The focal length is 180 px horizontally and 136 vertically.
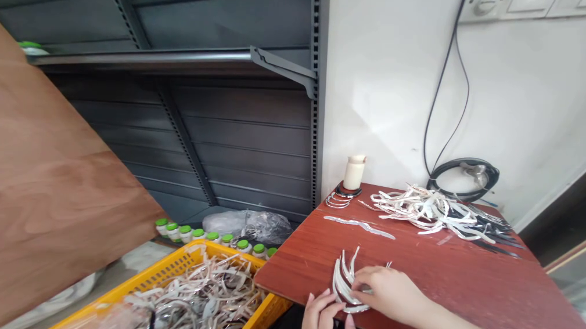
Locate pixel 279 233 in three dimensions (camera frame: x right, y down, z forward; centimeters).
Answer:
(-6.8, 48.0, 94.8)

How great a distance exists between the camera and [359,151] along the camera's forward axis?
706 mm

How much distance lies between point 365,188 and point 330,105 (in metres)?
0.44

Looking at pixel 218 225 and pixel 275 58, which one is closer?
pixel 275 58

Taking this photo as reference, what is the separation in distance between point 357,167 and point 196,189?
102.7cm

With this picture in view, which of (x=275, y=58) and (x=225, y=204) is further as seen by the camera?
(x=225, y=204)

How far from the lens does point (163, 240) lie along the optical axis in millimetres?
1085

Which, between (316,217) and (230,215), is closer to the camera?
(316,217)

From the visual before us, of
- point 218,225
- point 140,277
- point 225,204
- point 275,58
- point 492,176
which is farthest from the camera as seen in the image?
point 225,204

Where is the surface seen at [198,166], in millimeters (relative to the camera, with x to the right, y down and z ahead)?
(-496, 25, 1145)

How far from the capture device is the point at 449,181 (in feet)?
1.92

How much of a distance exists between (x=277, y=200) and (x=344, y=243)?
0.67m

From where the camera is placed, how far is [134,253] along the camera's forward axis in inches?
43.32

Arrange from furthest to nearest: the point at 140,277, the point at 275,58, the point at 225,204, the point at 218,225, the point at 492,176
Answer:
the point at 225,204, the point at 218,225, the point at 140,277, the point at 492,176, the point at 275,58

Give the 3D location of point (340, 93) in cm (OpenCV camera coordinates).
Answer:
(16.8, -31.8, 63.9)

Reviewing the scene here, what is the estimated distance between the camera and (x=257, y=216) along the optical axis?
1017 millimetres

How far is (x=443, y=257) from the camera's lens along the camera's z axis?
13.27 inches

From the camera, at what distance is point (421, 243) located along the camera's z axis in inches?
15.25

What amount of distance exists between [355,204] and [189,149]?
36.31 inches

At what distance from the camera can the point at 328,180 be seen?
0.83 meters

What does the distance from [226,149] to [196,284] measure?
0.72 m

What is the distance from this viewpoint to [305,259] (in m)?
0.39

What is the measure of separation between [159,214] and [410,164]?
1.21 metres
